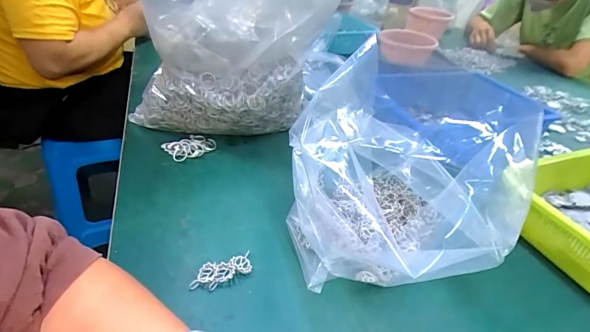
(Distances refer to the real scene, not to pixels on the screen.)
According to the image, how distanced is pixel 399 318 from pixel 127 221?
31.2 cm

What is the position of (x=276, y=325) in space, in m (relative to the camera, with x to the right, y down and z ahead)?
(-0.017, 0.148, 0.323)

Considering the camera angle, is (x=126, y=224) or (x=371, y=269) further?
(x=126, y=224)

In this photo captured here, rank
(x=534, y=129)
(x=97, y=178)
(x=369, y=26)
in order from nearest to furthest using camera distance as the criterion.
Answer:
(x=534, y=129) < (x=369, y=26) < (x=97, y=178)

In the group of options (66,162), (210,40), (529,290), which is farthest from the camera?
(66,162)

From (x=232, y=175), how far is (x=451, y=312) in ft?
1.034

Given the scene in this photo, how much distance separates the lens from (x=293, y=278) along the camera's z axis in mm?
360

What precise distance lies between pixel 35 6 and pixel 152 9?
0.384m

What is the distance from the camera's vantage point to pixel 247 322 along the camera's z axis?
0.321m

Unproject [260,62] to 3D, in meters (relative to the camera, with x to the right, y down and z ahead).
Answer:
(-0.048, -0.143, 0.480)

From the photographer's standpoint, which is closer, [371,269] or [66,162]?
[371,269]

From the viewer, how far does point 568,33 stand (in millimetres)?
1107

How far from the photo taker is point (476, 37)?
1.197m

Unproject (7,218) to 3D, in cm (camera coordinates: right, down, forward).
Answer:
(-20.8, 3.8, 25.0)

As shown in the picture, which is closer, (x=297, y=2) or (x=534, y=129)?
(x=534, y=129)

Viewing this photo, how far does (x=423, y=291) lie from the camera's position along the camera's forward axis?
366 millimetres

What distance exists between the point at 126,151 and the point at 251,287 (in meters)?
0.293

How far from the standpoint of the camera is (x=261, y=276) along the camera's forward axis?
1.183 ft

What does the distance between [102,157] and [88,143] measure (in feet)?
0.232

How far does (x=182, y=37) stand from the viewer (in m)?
0.428

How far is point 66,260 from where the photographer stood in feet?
0.854

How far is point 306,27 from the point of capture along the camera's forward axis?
0.478m

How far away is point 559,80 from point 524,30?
1.121 ft
